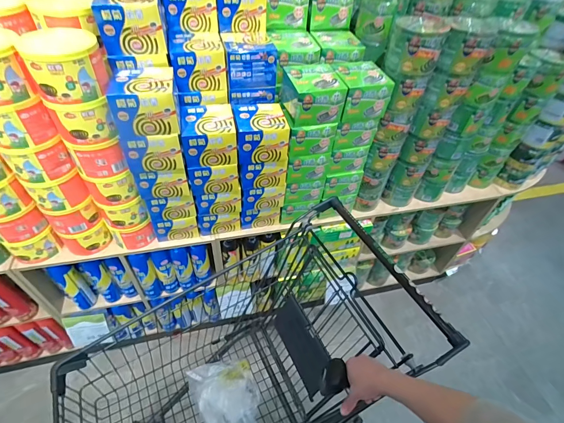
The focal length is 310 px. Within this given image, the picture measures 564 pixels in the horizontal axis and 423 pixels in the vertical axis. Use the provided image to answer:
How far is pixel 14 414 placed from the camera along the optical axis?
1381 mm

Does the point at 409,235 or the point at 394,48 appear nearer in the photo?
the point at 394,48

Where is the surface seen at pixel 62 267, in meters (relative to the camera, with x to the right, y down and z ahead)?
(-0.737, 0.186, 1.035)

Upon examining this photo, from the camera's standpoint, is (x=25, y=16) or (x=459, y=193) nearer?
(x=25, y=16)

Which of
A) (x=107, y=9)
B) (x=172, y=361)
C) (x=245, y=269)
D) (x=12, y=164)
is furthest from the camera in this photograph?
(x=245, y=269)

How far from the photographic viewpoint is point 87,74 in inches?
24.47

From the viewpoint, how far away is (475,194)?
141.0cm

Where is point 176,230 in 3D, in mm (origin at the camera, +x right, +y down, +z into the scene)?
(-351, 63, 1031)

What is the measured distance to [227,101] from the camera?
2.889 feet

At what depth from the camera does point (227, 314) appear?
138.5cm

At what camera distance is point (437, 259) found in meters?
1.822

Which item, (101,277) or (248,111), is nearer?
(248,111)

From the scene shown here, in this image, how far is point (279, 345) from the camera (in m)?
1.122

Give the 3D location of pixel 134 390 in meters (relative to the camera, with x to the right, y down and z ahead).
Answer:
(-0.468, 0.568, 0.981)

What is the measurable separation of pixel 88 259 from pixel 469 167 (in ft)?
4.838

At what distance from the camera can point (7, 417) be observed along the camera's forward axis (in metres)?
1.388

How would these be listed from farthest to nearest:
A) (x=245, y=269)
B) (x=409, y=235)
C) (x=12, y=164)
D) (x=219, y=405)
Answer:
(x=409, y=235) > (x=245, y=269) > (x=219, y=405) > (x=12, y=164)

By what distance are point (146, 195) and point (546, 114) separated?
4.547 ft

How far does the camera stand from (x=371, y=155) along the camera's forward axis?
40.13 inches

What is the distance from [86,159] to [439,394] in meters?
0.862

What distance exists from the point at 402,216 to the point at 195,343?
3.362ft

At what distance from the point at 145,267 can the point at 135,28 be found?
75.9 cm

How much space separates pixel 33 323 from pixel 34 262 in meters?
0.421
